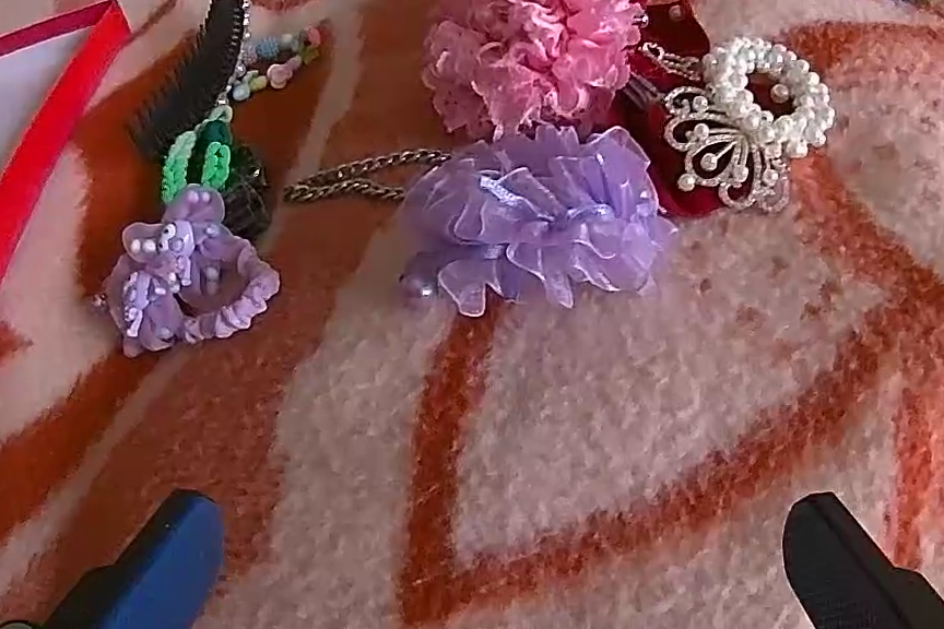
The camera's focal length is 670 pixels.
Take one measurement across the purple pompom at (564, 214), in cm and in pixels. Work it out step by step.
True size ~ 6.7 cm
Edges: (410, 231), (658, 204)
Apparent size = sqrt((658 - 410)**2 + (231 - 204)**2) = 249 px
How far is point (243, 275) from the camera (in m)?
0.229
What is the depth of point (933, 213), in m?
0.193
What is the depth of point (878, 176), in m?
0.213
